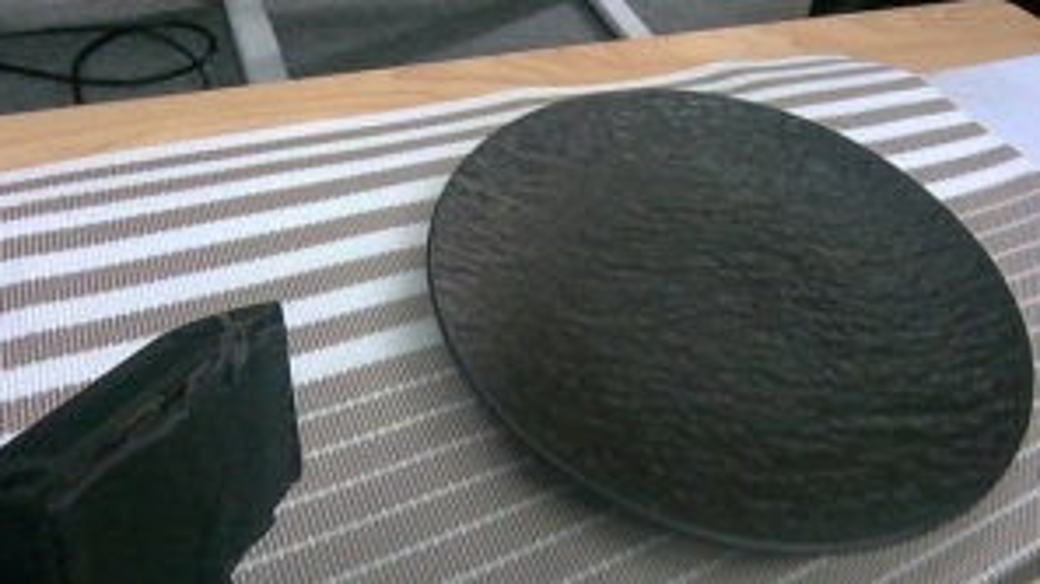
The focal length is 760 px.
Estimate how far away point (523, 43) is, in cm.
156.1
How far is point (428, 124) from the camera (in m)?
0.339
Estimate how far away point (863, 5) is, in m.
1.428
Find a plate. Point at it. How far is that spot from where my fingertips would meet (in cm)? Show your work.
Where the fingertips would meet: pixel (664, 359), depth ≈ 11.4 cm
Plate: pixel (730, 316), depth ≈ 26.7 cm
Ahead = object depth - fingertip depth = 26.7 - 11.4 = 15.3 cm
Right of the fingertips ≈ 3.6 cm
Down from the fingertips ≈ -0.5 cm
Total distance = √(ahead² + right² + down²) = √(15.3² + 3.6² + (-0.5)²) = 15.7 cm
